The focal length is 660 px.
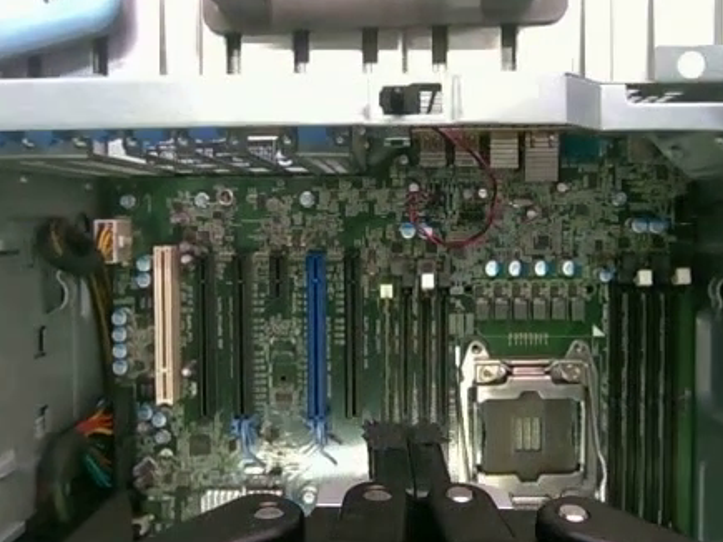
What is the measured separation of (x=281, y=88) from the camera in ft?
0.69

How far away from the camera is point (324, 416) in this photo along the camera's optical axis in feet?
1.20

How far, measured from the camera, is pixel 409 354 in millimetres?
365

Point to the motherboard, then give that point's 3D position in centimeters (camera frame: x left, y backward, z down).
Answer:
[280,248], at (4.5, -36.6, -1.3)

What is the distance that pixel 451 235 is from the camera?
0.36 metres

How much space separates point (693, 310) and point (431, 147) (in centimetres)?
17.1

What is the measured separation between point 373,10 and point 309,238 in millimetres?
135

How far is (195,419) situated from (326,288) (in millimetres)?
105

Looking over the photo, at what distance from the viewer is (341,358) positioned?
367 millimetres

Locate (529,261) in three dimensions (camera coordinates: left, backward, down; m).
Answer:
(-0.093, -0.359, -0.005)

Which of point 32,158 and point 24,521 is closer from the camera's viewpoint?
point 32,158

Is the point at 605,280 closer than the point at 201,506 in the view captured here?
Yes

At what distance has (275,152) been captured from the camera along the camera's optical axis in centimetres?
26.8

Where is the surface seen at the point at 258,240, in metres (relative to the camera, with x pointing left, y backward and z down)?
(0.057, -0.366, -0.017)

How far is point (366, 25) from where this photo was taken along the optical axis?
0.37 metres

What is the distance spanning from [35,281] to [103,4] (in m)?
0.16

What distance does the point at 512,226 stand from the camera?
35.8 cm

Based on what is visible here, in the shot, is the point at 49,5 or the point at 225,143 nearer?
the point at 225,143

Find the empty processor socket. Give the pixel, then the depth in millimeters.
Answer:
[526,414], 363 millimeters
